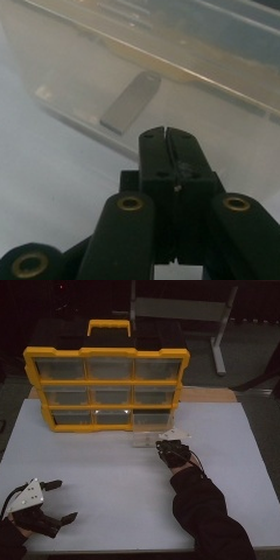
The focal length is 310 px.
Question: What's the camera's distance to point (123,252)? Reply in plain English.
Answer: The range from the camera to point (123,252) is 2.3 inches.

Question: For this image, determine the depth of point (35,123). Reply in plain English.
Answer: Point (35,123) has a depth from the camera of 6.4 inches.

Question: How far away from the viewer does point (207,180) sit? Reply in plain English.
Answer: The image puts point (207,180) at a depth of 3.2 inches.

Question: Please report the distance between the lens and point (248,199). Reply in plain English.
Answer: Relative to the camera, point (248,199) sits at a depth of 3.0 inches.

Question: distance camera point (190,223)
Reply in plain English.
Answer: From where the picture was taken, point (190,223) is about 3.2 inches away.

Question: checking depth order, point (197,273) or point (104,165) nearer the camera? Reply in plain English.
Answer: Depth-wise, of point (197,273) and point (104,165), the nearer is point (197,273).

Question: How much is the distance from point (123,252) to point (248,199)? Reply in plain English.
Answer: The distance from point (123,252) to point (248,199) is 1.4 inches.

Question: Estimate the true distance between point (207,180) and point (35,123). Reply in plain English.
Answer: As the crow flies, point (207,180) to point (35,123) is 4.4 inches.

